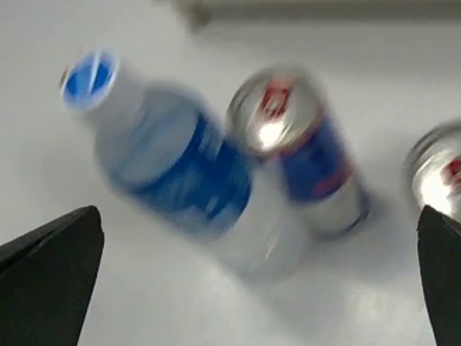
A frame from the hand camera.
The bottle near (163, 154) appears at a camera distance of 10 in.
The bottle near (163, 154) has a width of 2 in.
